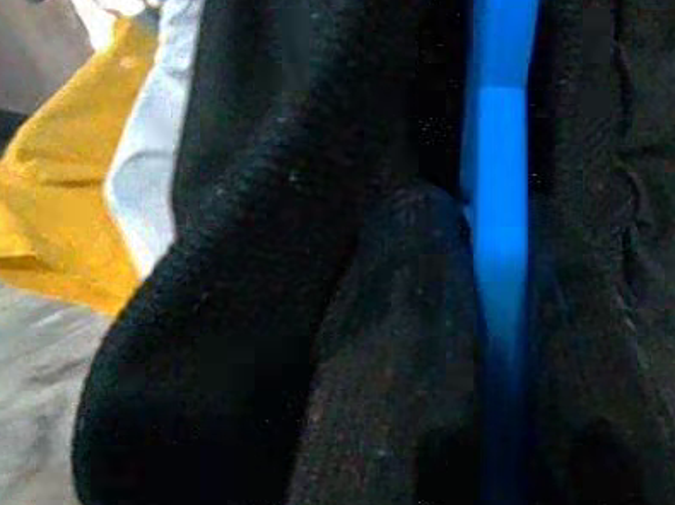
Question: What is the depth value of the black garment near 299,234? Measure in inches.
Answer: 3.3 inches

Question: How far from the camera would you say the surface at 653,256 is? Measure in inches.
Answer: 4.4 inches

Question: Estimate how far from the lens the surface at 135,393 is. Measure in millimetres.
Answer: 85 millimetres

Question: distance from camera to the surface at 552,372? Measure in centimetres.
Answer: 6.2 centimetres

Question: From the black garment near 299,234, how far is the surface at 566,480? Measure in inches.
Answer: 1.6 inches

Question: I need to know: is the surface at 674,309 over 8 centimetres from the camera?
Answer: Yes

